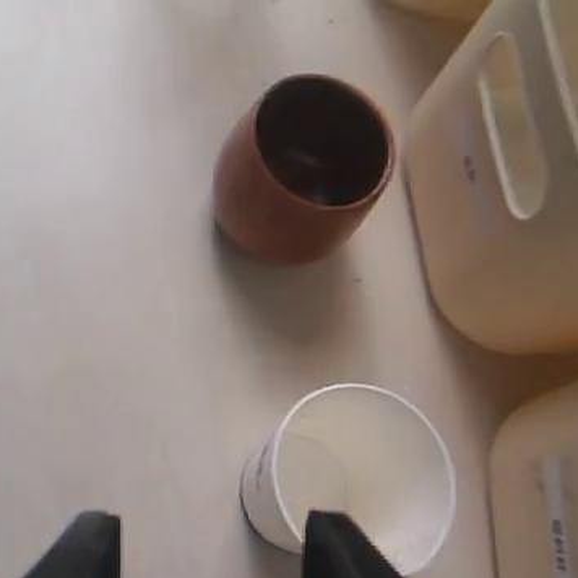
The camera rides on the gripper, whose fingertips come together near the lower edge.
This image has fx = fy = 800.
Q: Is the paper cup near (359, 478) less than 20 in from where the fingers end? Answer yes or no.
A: Yes.
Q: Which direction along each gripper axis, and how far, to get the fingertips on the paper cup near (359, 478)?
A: Right by 2.6 in / down by 4.2 in / forward by 8.6 in.
